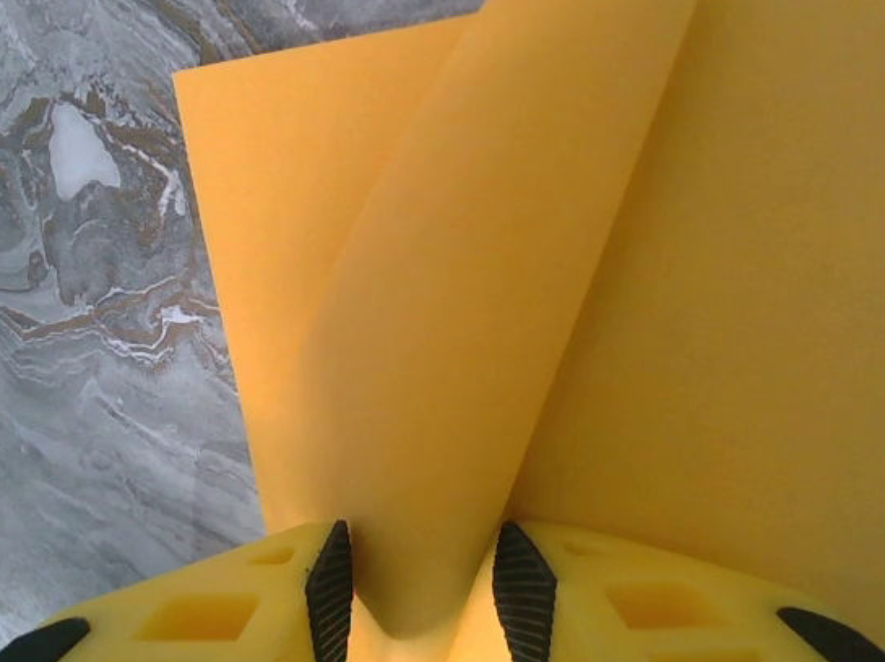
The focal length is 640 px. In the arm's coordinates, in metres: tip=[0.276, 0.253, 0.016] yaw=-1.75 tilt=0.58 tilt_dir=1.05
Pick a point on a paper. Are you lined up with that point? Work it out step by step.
Paper: pixel (554, 242)
Where the gripper would land: (438, 542)
Offset right in the picture ≈ 0.016 m
Offset up in the picture ≈ 0.046 m
Picture right, in the arm's axes = (cos(yaw), sin(yaw)) = (cos(-1.75), sin(-1.75)) = (-0.178, -0.984)
Picture up, in the arm's axes = (-sin(yaw), cos(yaw)) = (0.984, -0.178)
Move = offset right × picture right + offset up × picture up = 0.016 × (-0.178, -0.984) + 0.046 × (0.984, -0.178) = (0.042, -0.024) m
Goal = tip + move = (0.276, 0.253) + (0.042, -0.024) = (0.318, 0.229) m
Length of the move = √(0.042² + (-0.024)²) = 0.048 m
Lined up (within 0.02 m)? 0.048 ≥ 0.02, so no
